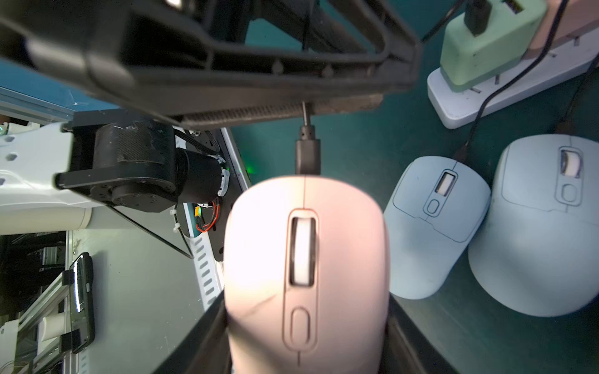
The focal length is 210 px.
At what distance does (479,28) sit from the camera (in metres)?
0.13

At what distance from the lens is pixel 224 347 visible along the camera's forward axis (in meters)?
0.07

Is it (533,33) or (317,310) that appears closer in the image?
(317,310)

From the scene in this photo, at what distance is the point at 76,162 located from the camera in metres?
0.16

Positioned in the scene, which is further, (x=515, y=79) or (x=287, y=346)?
(x=515, y=79)

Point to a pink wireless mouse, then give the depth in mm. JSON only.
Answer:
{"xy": [304, 258], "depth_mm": 72}

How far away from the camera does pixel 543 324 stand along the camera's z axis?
0.454ft

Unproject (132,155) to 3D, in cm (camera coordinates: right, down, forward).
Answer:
(-13.6, -1.8, 17.1)

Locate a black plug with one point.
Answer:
(307, 155)

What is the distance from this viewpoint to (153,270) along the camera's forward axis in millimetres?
348

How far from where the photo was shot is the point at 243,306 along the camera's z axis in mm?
74

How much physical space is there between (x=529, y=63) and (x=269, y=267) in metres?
0.21

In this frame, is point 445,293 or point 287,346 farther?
point 445,293

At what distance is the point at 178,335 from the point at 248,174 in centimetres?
23.4

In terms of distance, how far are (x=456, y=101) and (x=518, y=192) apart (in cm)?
7.3

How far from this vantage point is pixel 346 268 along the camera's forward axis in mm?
72

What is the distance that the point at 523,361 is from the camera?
14.0 cm

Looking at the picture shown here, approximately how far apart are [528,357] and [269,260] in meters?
0.19

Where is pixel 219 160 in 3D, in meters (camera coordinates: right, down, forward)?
(-0.108, -0.024, 0.288)
